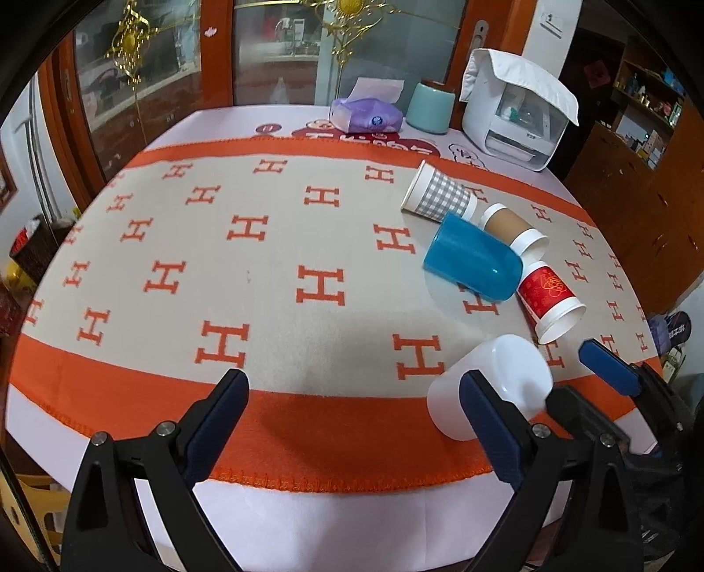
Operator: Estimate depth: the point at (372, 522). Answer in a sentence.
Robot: From where the picture was taken, the point at (372, 522) is about 5.9 inches away.
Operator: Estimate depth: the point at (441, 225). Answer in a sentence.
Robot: From where the picture was taken, the point at (441, 225) is about 9.8 inches away.
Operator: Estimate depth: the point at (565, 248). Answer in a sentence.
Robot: From where the picture was taken, the point at (565, 248) is about 15.1 inches away.
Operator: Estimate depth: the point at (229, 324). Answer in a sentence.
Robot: From where the picture was taken, the point at (229, 324) is about 8.9 inches away.
